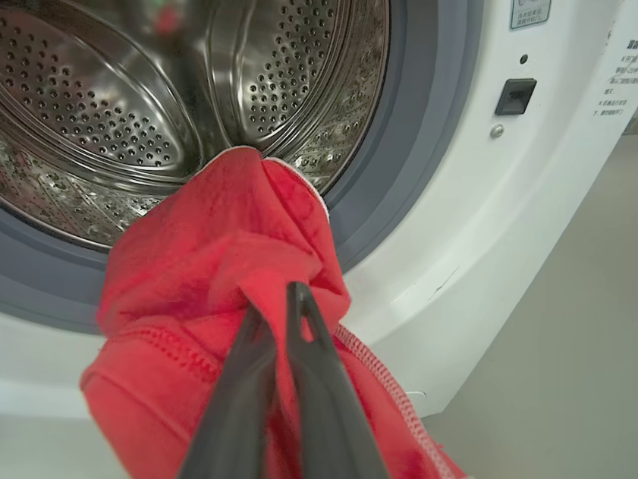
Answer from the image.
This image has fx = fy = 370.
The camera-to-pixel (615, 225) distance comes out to 0.917 meters.
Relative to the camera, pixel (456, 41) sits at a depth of 0.188 meters.
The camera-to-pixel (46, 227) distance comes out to 0.257 meters.
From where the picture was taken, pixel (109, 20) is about 0.391 meters away.
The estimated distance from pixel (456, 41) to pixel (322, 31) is 0.346 meters.
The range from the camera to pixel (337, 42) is 0.486 meters.
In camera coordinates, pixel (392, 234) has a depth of 0.275 meters.
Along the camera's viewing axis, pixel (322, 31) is 0.480 meters out.
